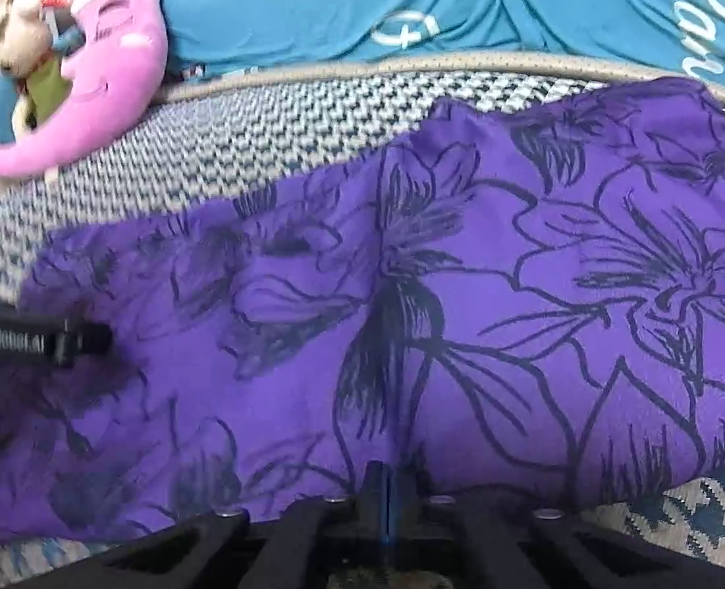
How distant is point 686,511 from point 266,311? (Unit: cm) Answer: They're about 19.4 cm apart.
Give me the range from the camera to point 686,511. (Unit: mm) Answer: The depth is 128 mm.
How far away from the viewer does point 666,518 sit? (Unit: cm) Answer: 12.9 cm.
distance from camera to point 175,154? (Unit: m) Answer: The depth is 0.446 m.
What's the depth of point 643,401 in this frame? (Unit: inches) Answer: Close to 4.9 in.
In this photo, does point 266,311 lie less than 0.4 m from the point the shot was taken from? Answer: yes
